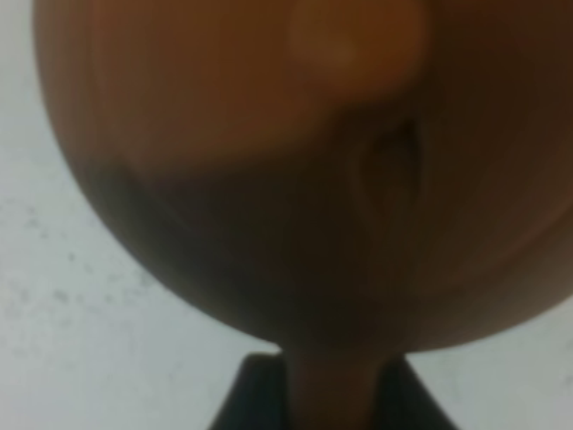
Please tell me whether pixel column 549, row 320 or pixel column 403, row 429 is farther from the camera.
pixel column 549, row 320
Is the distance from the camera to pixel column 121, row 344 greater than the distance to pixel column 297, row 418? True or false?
true
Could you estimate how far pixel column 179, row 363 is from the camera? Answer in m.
about 0.196 m
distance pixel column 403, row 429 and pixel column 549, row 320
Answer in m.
about 0.096 m
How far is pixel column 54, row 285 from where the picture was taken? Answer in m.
about 0.193 m
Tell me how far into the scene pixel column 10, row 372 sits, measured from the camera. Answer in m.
about 0.203 m
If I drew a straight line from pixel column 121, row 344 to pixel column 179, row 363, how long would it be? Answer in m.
about 0.014 m
